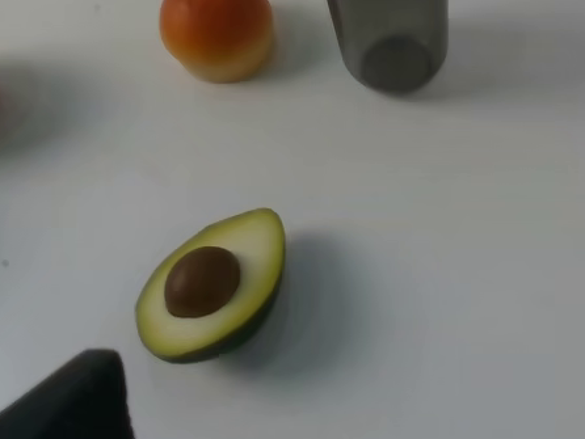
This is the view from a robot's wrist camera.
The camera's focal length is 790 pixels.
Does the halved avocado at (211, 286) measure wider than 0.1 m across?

No.

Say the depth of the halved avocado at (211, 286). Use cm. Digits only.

37.3

